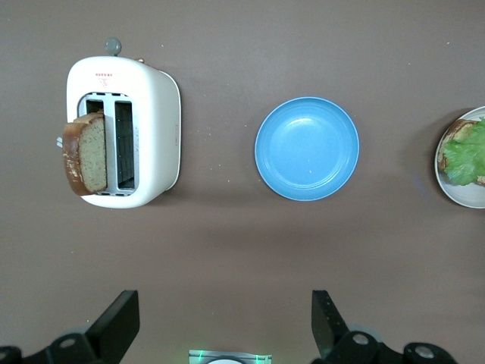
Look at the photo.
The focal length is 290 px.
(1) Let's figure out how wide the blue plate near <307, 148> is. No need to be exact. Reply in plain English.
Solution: The estimated width of the blue plate near <307, 148> is 0.20 m.
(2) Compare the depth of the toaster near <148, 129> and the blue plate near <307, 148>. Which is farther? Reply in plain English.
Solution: Between the toaster near <148, 129> and the blue plate near <307, 148>, the greater distance from the camera belongs to the blue plate.
